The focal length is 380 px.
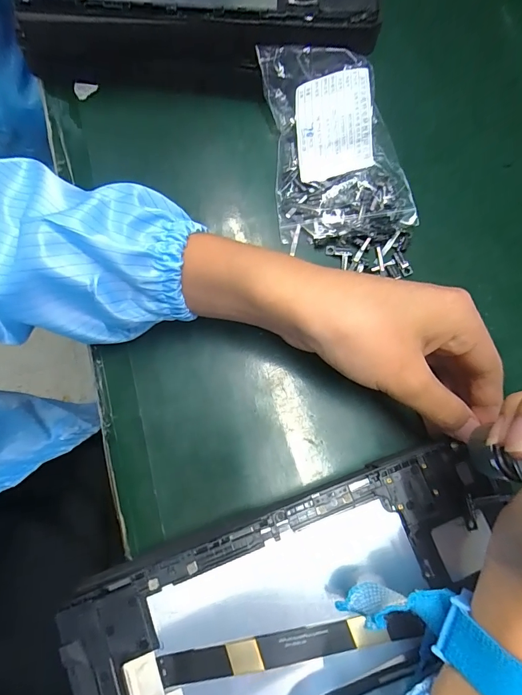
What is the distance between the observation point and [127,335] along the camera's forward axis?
0.782ft

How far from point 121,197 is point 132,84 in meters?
0.161

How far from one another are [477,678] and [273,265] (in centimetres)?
18.0

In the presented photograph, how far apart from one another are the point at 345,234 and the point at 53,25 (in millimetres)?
238

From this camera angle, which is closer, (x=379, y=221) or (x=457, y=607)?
(x=457, y=607)

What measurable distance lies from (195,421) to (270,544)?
0.268 ft

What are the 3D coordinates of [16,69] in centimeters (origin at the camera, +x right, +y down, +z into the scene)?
(-28.9, -32.9, 45.1)

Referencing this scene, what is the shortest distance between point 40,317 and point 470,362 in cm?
22.8

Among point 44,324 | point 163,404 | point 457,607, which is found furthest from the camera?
point 163,404

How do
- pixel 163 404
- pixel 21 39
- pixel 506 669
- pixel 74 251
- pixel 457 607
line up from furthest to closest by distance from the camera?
pixel 21 39 > pixel 163 404 > pixel 74 251 > pixel 457 607 > pixel 506 669

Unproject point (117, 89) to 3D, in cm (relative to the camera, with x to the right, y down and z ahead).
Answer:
(-11.1, -19.9, 29.4)

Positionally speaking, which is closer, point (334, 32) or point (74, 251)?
point (74, 251)

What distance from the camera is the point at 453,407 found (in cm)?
19.5

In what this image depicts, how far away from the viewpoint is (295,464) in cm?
23.4

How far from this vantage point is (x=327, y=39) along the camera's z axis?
255 mm

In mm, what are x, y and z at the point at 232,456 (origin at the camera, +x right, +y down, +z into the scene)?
(-17, 67, 235)

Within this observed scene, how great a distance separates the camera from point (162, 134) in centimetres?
31.7

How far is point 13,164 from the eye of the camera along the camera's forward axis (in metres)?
0.209

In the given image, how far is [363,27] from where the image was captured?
25.4 centimetres

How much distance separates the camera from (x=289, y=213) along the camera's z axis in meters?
0.266

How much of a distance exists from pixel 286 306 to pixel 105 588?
0.554 ft

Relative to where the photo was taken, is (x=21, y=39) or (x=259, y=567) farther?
(x=21, y=39)

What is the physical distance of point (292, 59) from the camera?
263 millimetres
